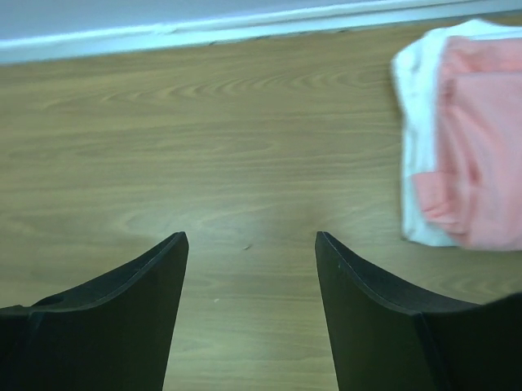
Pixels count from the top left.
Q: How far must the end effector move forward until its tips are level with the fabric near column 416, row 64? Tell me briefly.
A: Something like 25.3 cm.
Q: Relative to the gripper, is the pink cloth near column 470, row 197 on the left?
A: no
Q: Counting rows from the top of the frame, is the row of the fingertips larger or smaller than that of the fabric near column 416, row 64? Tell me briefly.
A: The row number is larger for the fingertips.
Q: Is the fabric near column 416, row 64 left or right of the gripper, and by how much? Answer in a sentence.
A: It's 17.6 cm right.
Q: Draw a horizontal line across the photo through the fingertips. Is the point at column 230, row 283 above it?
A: No.
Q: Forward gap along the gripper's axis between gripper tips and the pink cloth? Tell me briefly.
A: 9.9 cm.
